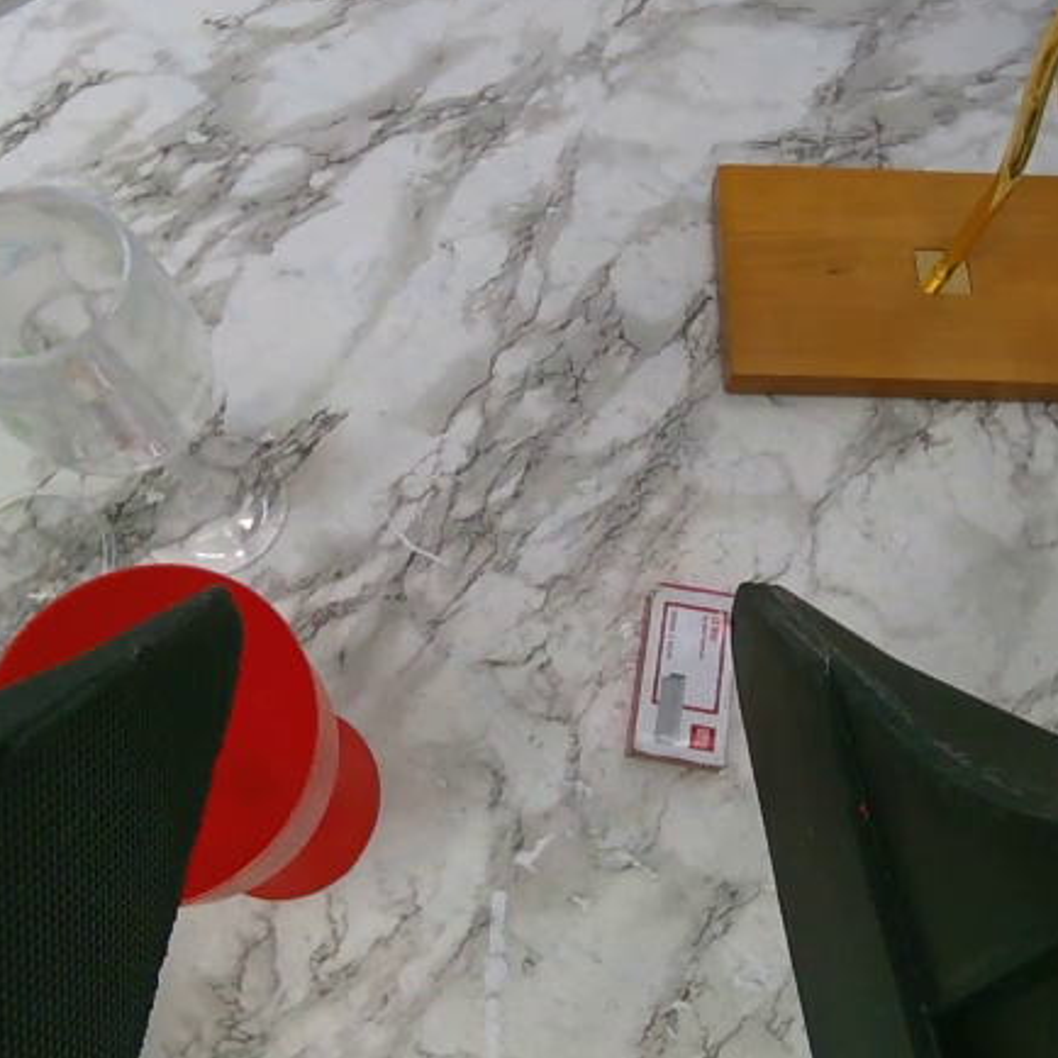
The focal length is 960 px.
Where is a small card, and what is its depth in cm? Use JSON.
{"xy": [678, 720], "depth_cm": 37.7}
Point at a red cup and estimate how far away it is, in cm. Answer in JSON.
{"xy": [288, 827], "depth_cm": 22.0}
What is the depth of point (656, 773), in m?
0.384
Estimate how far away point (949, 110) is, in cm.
51.8
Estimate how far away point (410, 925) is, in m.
0.361
